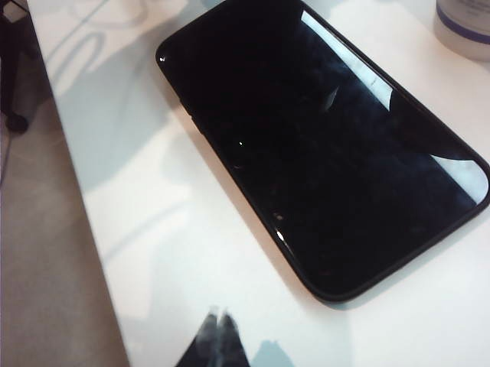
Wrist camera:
Operator: With respect to the gripper, is the phone at pixel (354, 177) located on the left or on the right?
Options: right | left
Robot: right
Operator: So how far away from us is the phone at pixel (354, 177) in this picture?
Options: 5.5 in | 2.5 in | 1.1 in | 12.1 in
Robot: 5.5 in
